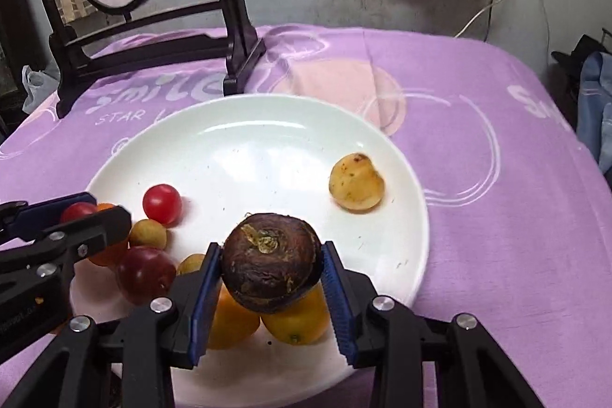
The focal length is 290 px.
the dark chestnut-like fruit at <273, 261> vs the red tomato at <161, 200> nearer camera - the dark chestnut-like fruit
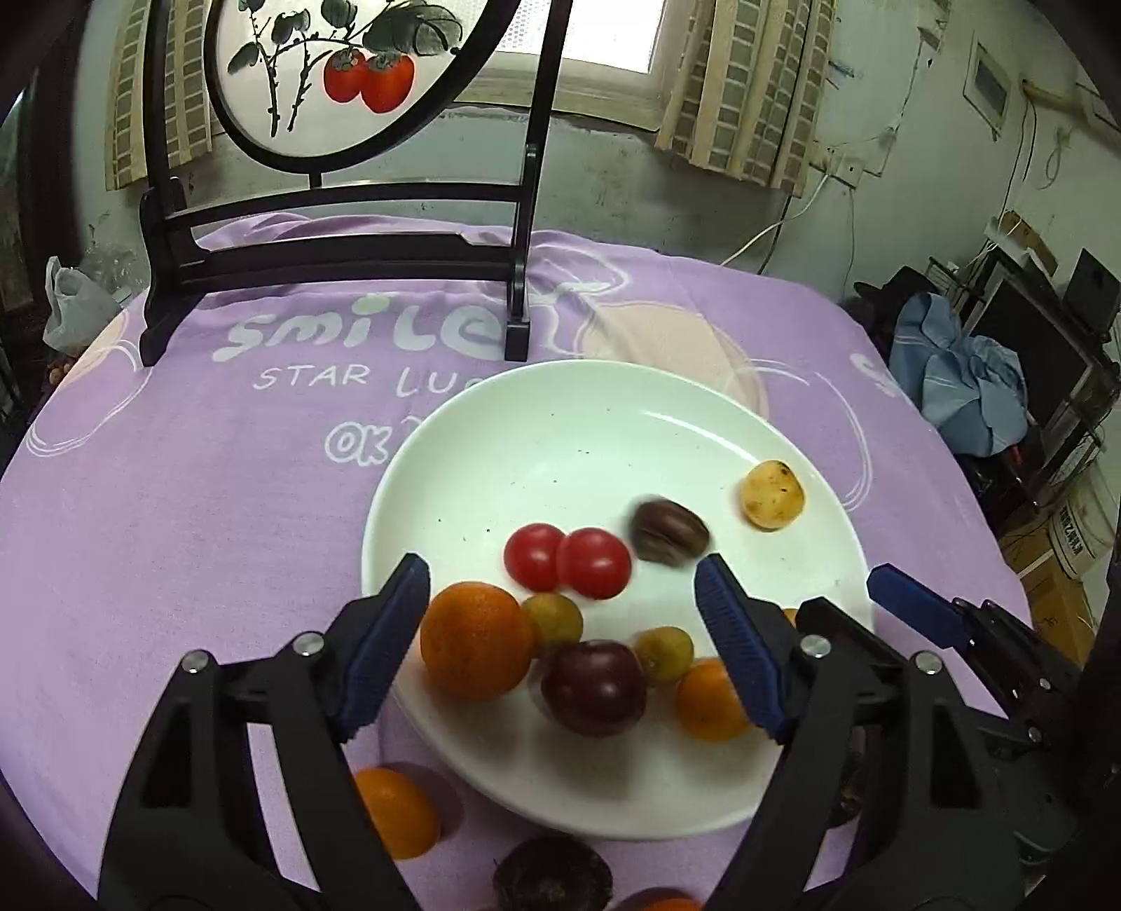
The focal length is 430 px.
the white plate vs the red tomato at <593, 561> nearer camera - the red tomato
